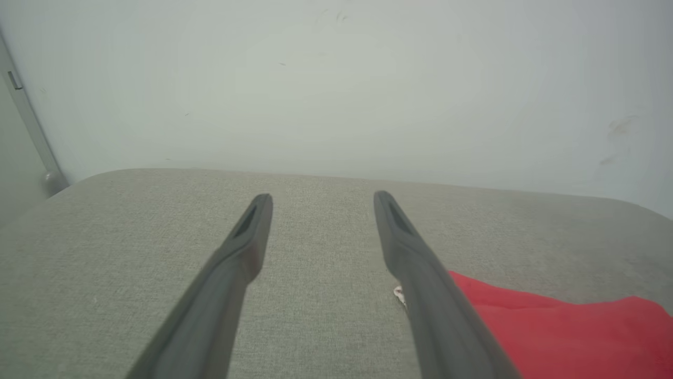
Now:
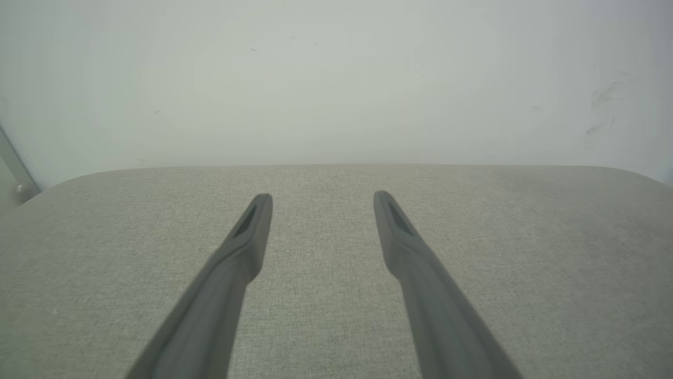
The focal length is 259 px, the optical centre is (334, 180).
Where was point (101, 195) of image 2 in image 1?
[133, 192]
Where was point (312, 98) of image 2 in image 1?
[334, 112]
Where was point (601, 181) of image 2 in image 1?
[611, 214]
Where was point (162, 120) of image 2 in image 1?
[190, 123]
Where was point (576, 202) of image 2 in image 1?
[585, 234]
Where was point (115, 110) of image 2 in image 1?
[146, 111]
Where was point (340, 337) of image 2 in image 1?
[359, 345]
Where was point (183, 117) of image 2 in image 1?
[210, 121]
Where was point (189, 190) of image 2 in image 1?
[216, 193]
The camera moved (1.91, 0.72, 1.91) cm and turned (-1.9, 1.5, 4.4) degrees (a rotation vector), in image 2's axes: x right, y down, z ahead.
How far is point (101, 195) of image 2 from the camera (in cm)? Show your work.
Match in image 1: (133, 192)
Lens distortion: too large to triangulate
Depth ~ 33.9 cm
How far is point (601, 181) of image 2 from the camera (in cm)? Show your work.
Match in image 1: (611, 214)
Lens distortion: too large to triangulate
Depth ~ 41.7 cm
